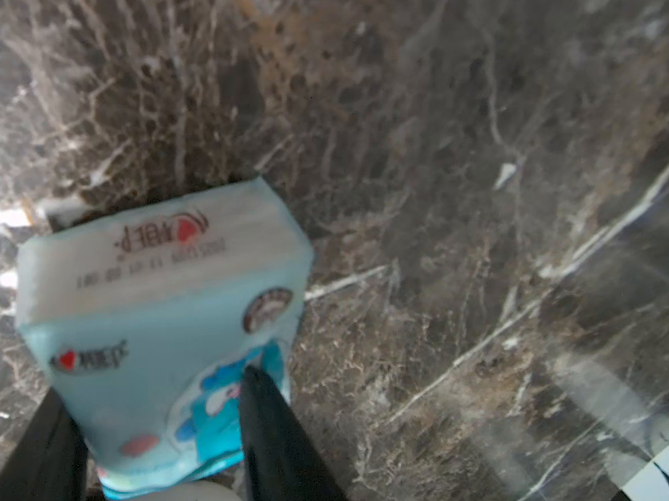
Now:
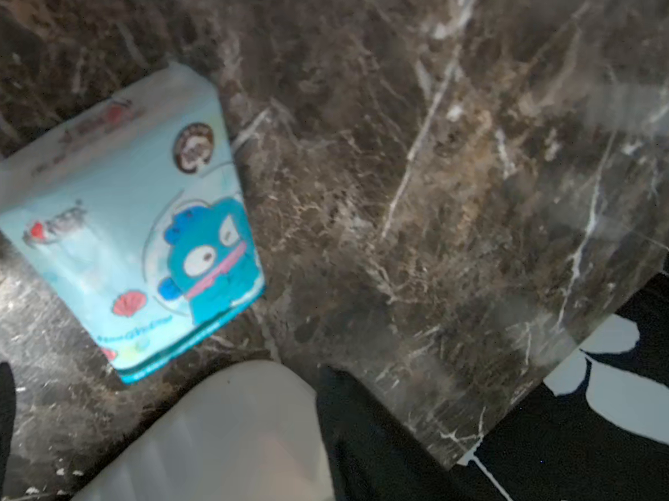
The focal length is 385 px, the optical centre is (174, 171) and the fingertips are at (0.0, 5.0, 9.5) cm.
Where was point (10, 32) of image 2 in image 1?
[246, 88]
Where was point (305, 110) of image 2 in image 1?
[412, 282]
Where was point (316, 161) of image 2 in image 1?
[389, 330]
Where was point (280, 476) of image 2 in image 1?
out of view
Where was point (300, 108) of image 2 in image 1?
[409, 278]
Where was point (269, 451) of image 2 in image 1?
out of view
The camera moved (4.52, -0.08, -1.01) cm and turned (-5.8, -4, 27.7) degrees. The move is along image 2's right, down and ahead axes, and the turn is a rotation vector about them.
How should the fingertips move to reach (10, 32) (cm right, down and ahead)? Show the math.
Match in image 1: (246, 88)
Lens distortion: small
Without the rotation = (246, 88) rotated by (5.8, 4, -27.7) degrees = (217, 15)
Disparity in x = 217 - 10 = 207 px
Pixels from centre = 217 - 174 = 43 px
Depth = (focal length * move right - pixels from centre * move ahead) / disparity = (385 * 4.52 - 43 * (-1.01)) / 207 = (1740.2 - (-43.43)) / 207 = 1783.63 / 207 = 8.6 cm
Right of the camera ≈ -3.7 cm
Down from the camera ≈ -2.9 cm
Offset = (right, down, depth) - fingertips = (-3.7, -2.9, 8.6) - (0.0, 5.0, 9.5) = (-3.7, -7.9, -0.9) cm
Between the fingers? no
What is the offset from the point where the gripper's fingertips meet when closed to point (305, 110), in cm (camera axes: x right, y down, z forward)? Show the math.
Match in image 1: (412, 282)
Lens distortion: small
Without the rotation = (412, 282) rotated by (5.8, 4, -27.7) degrees = (464, 113)
Disparity in x = 464 - 305 = 159 px
Pixels from centre = 464 - 174 = 290 px
Depth = (focal length * move right - pixels from centre * move ahead) / disparity = (385 * 4.52 - 290 * (-1.01)) / 159 = (1740.2 - (-292.9)) / 159 = 2033.1 / 159 = 12.8 cm
Right of the camera = (x - centre x) * depth / focal length = (305 - 174) * 12.8 / 385 = 4.4 cm
Down from the camera = (y - centre y) * depth / focal length = (110 - 171) * 12.8 / 385 = -2.0 cm
Offset = (right, down, depth) - fingertips = (4.4, -2.0, 12.8) - (0.0, 5.0, 9.5) = (4.4, -7.0, 3.3) cm
Between the fingers? no
